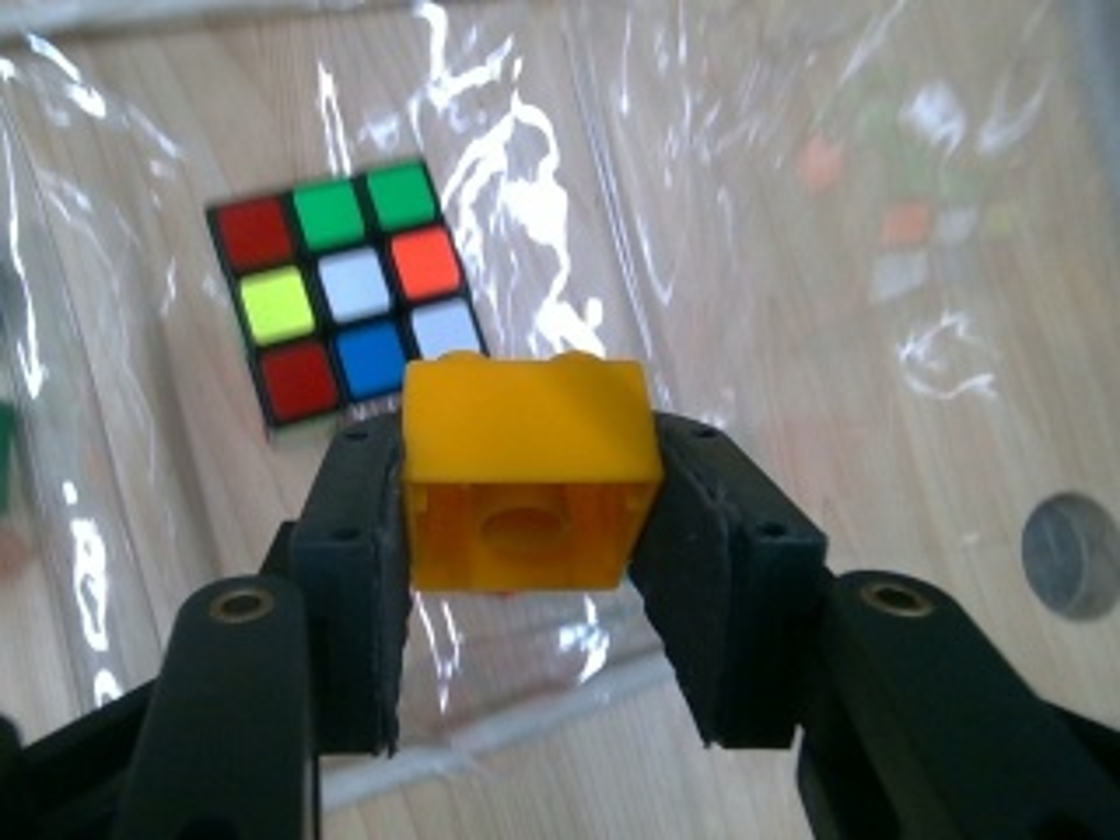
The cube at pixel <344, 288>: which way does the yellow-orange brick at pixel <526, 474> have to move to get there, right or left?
Left
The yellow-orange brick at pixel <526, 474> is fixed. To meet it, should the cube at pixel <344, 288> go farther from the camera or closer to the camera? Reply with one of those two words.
Closer
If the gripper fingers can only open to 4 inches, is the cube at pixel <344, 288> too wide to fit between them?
No
